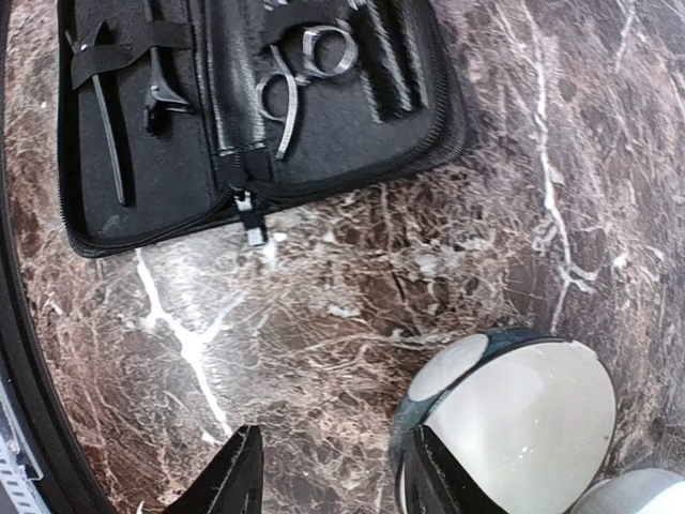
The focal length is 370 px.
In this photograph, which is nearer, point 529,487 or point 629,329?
point 529,487

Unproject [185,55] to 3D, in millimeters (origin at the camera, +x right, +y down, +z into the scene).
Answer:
(-79, -109, 166)

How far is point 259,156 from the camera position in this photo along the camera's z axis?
0.555 ft

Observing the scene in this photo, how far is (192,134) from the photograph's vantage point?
0.168 metres

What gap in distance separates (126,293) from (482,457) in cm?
19.4

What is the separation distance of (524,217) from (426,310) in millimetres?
76

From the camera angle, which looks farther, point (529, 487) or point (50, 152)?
point (50, 152)

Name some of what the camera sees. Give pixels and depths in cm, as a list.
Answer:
- thin dark rod [107, 123]: 16.5 cm

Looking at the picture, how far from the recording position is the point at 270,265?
18.3 centimetres

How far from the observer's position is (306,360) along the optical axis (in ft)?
0.610

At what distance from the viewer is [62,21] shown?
0.160 meters

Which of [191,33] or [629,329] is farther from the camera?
[629,329]

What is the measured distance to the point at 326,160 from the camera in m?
0.165

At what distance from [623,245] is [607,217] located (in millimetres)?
24

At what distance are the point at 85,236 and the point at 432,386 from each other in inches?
7.45

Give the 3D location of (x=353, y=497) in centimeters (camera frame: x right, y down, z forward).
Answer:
(1.3, 14.6, 19.1)

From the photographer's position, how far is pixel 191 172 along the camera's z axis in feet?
0.559

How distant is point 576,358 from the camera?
12.5 centimetres
